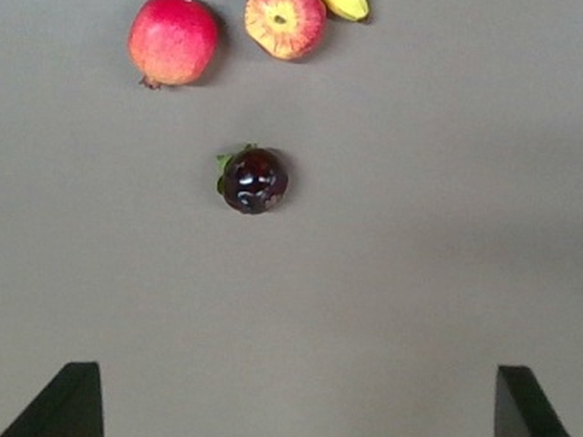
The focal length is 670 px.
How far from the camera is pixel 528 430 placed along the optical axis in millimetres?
123

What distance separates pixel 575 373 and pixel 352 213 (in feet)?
0.89

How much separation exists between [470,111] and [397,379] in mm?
275

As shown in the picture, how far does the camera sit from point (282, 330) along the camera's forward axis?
682 millimetres

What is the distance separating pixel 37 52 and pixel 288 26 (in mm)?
258

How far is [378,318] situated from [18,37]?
1.441ft

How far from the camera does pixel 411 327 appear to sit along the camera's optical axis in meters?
0.67

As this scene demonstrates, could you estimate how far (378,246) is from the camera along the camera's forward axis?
647mm

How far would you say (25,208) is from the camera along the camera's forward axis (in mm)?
682

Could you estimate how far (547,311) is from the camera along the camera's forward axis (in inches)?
25.32

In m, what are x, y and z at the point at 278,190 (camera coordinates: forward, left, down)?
(0.604, 0.011, -0.026)

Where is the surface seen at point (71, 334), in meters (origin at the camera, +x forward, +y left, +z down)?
(0.711, 0.222, 0.115)

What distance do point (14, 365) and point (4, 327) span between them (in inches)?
1.66

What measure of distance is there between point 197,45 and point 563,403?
491 millimetres

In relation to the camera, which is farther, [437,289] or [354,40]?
[437,289]

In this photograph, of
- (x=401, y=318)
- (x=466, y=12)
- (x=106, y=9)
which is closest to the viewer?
(x=466, y=12)

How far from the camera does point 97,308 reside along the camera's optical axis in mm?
700

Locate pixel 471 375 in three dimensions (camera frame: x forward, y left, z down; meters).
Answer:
(0.670, -0.180, 0.154)

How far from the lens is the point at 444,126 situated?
2.000ft

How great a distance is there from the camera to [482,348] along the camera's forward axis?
0.66m

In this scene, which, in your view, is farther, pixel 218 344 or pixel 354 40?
pixel 218 344

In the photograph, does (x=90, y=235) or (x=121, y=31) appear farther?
(x=90, y=235)

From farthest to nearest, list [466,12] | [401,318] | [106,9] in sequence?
[401,318]
[106,9]
[466,12]
